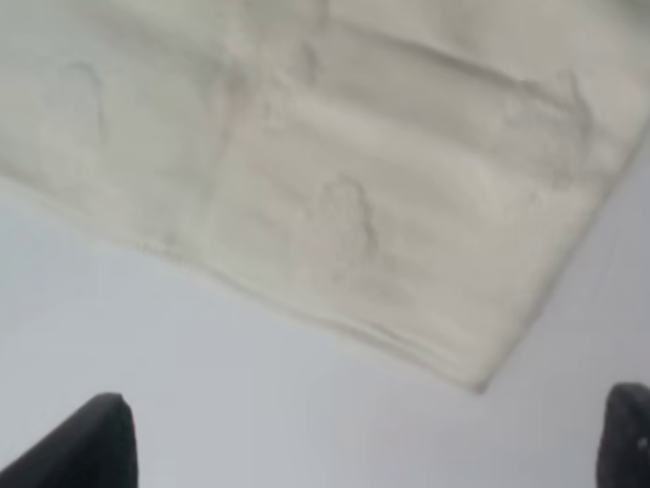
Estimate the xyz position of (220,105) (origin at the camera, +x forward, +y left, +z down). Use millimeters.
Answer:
(237, 34, -45)

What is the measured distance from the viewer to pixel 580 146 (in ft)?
0.759

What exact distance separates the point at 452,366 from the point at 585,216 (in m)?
0.068

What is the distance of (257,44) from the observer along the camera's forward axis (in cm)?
22.9

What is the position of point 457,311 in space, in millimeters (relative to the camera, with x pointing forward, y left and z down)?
(253, -45, 23)

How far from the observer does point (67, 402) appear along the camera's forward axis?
0.281 m

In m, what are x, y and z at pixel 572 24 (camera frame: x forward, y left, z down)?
(0.219, -0.073, -0.065)

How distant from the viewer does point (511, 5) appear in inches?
8.62

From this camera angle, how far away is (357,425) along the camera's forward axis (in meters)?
0.272

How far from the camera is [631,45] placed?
0.720ft

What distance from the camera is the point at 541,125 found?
0.230m

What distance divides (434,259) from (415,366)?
41mm

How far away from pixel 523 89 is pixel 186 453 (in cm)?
18.0

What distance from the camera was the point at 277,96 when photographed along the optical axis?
23.4cm

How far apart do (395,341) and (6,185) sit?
14.4 cm

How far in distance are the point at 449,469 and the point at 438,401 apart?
0.095ft

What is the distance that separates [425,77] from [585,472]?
155 millimetres

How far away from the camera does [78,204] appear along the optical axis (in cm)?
25.3
